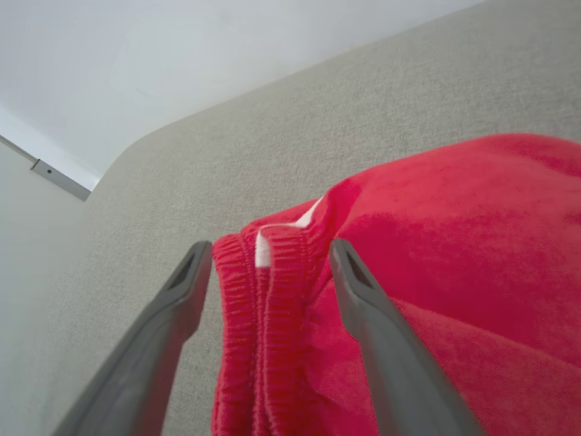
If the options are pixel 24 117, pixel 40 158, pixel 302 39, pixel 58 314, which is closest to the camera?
pixel 58 314

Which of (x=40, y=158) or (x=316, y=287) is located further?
(x=40, y=158)

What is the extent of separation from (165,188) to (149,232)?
0.201 feet

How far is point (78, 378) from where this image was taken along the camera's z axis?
0.235 metres

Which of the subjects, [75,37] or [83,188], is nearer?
[75,37]

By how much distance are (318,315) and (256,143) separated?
186mm

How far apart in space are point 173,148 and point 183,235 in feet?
0.585

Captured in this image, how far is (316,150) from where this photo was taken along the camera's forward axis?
22.3cm

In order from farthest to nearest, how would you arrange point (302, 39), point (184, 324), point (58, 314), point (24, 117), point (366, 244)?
point (24, 117), point (302, 39), point (58, 314), point (366, 244), point (184, 324)

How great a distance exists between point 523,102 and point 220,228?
0.659 ft

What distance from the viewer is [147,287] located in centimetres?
24.1

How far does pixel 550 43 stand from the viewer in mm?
177

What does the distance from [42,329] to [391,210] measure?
0.407m

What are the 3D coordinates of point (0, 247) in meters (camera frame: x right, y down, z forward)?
(-0.885, 0.089, 0.851)

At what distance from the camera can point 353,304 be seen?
3.21 inches

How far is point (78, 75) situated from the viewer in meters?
0.659

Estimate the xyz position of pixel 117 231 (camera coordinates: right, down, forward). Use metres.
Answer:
(-0.198, 0.015, 0.334)

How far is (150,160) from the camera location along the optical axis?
16.11 inches

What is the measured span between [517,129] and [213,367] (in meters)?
0.207

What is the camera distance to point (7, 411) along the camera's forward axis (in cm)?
28.7

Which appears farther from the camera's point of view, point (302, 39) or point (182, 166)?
point (302, 39)

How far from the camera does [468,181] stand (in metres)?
0.129

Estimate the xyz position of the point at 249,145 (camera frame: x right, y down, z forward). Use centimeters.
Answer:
(-3.7, -6.7, 27.9)
